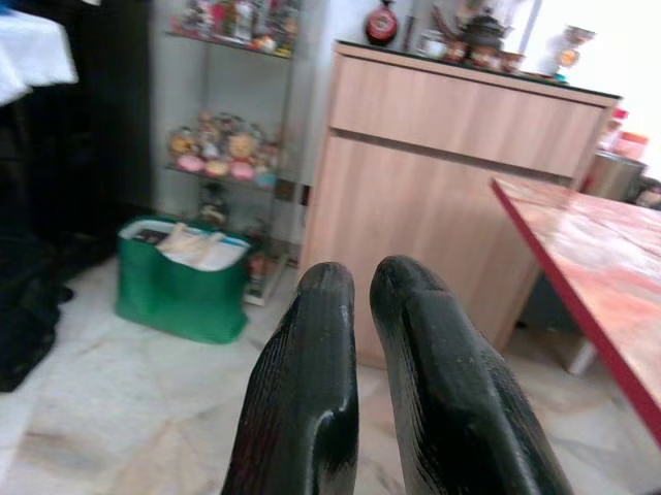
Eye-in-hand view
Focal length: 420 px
[request] Does pixel (639, 397) or pixel (369, 202) sit farther from the camera?
[reply] Pixel (369, 202)
[request] What's the camera's distance to pixel (52, 444)?
[reply] 915 millimeters
[request] From where the camera stands, is pixel (434, 225) or pixel (196, 158) closer?
[reply] Pixel (434, 225)
[request] depth from camera for pixel (354, 183)
[reply] 1000 millimeters
[request] Estimate the camera's range to pixel (466, 46).
[reply] 908 millimeters
[request] Not the pixel distance, the real one: how far is pixel (369, 202) from pixel (639, 397)?
[reply] 757 millimeters
